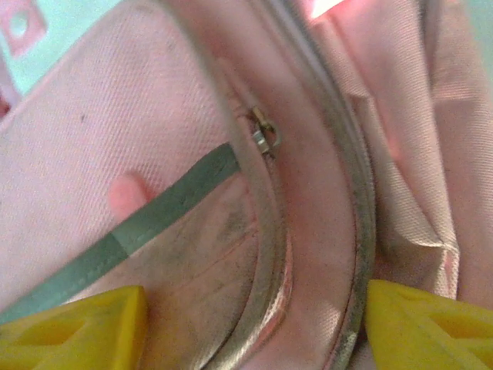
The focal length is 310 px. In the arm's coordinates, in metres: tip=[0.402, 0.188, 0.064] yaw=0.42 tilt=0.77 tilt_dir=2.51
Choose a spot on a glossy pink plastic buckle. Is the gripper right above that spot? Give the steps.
Glossy pink plastic buckle: at (16, 26)
Where the gripper would land: (253, 300)
Error right in the picture ≈ -0.120 m
Error up in the picture ≈ 0.127 m
Picture right, in the arm's axes = (cos(yaw), sin(yaw)) = (cos(0.42), sin(0.42)) = (0.913, 0.408)
Picture up, in the arm's axes = (-sin(yaw), cos(yaw)) = (-0.408, 0.913)
Move = error right * picture right + error up * picture up = -0.120 * (0.913, 0.408) + 0.127 * (-0.408, 0.913) = (-0.161, 0.067) m
Target = tip + move = (0.402, 0.188) + (-0.161, 0.067) = (0.241, 0.255) m
Length of the move = sqrt((-0.161)^2 + 0.067^2) = 0.174 m
Lined up (within 0.02 m)? 0.174 >= 0.02, so no
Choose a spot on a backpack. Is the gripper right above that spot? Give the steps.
Backpack: at (243, 159)
Where the gripper would land: (253, 300)
Error right in the picture ≈ 0.004 m
Error up in the picture ≈ 0.042 m
Picture right, in the arm's axes = (cos(yaw), sin(yaw)) = (cos(0.42), sin(0.42)) = (0.913, 0.408)
Picture up, in the arm's axes = (-sin(yaw), cos(yaw)) = (-0.408, 0.913)
Move = error right * picture right + error up * picture up = 0.004 * (0.913, 0.408) + 0.042 * (-0.408, 0.913) = (-0.013, 0.040) m
Target = tip + move = (0.402, 0.188) + (-0.013, 0.040) = (0.389, 0.228) m
Length of the move = sqrt((-0.013)^2 + 0.040^2) = 0.042 m
Lined up (within 0.02 m)? 0.042 >= 0.02, so no
